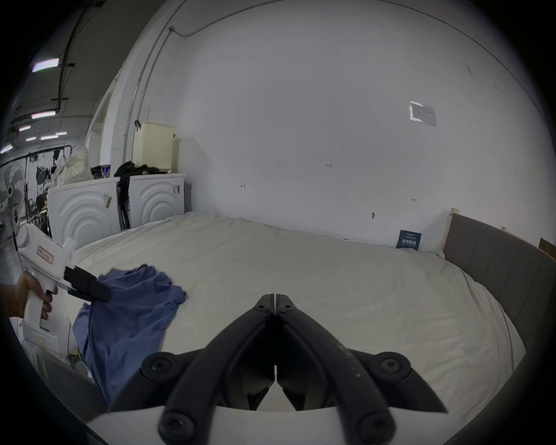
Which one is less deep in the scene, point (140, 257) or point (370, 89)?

Point (140, 257)

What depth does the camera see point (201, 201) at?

About 146.2 centimetres

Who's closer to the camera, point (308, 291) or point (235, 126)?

Point (308, 291)

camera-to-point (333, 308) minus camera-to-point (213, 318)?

About 6.3 centimetres

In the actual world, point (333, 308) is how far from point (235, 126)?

About 138.0 centimetres

